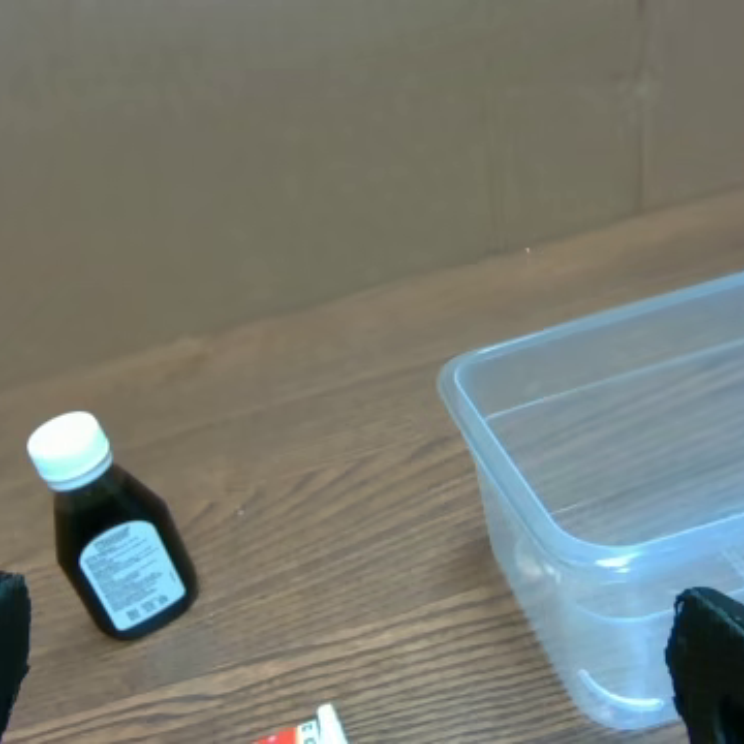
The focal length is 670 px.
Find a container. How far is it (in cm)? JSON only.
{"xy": [738, 435], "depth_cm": 34.9}
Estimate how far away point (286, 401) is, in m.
0.477
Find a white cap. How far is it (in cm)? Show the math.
Pixel: (67, 443)
Edge pixels: (38, 468), (103, 432)
Apparent size = sqrt((103 - 38)^2 + (468 - 432)^2) = 74 px
Actual size: about 2.9 cm
Distance from the camera = focal length * actual size / apparent size = 670 * 2.9 / 74 = 26.3 cm
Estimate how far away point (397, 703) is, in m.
0.264
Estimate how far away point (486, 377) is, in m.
0.285
